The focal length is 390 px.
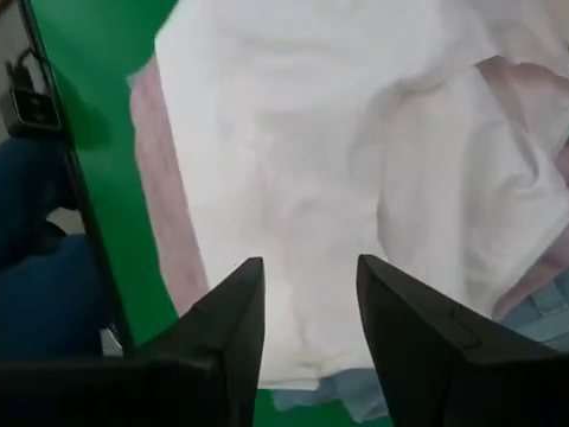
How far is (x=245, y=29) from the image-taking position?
208mm

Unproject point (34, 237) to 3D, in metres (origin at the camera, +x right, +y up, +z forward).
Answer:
(-0.450, -0.044, 0.672)

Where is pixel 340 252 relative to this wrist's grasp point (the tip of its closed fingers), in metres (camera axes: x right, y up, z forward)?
(0.022, -0.001, 0.090)

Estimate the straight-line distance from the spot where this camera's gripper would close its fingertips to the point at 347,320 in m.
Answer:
0.102

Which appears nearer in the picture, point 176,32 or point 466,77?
point 466,77

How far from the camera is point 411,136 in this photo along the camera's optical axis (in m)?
0.184

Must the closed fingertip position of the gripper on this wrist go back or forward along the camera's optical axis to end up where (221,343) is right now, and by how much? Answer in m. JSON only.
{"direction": "back", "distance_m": 0.049}

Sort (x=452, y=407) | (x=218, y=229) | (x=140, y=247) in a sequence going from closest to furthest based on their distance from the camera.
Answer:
(x=452, y=407) → (x=218, y=229) → (x=140, y=247)

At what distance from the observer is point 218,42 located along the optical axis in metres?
0.215

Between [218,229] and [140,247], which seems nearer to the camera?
[218,229]

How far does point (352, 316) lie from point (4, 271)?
0.673 meters

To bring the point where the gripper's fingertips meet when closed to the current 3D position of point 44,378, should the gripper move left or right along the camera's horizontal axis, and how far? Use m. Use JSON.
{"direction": "left", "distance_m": 0.029}

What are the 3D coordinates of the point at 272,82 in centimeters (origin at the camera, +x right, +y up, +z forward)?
(-0.7, 6.9, 20.2)

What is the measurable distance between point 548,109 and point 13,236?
2.515 feet

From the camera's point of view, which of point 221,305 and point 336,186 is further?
point 336,186

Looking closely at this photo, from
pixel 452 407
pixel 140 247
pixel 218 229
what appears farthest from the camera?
pixel 140 247

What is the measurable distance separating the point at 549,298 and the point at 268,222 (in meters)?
0.161

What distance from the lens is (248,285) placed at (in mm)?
84

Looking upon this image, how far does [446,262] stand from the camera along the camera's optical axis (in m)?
0.182

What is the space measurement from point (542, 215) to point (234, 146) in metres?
0.151

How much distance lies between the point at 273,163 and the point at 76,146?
304 mm

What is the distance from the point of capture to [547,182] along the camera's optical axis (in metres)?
0.166

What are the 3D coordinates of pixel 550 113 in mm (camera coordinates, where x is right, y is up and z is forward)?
(126, 48, 184)

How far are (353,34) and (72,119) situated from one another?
0.343m

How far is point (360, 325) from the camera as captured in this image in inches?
7.87

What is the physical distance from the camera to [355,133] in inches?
7.27

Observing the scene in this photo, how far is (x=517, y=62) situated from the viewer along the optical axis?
0.567ft
